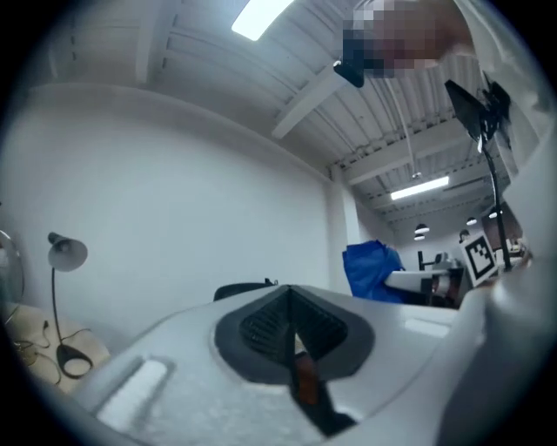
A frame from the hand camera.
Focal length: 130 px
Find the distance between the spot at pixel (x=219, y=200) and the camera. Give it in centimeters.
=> 90.8 cm
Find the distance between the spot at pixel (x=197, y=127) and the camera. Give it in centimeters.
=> 85.0 cm
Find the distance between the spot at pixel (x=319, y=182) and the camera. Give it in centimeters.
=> 174.6 cm
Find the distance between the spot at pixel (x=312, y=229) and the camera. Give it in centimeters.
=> 146.6 cm
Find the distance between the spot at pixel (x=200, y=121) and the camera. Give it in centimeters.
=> 86.7 cm
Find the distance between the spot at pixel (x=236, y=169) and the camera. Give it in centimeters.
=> 102.6 cm
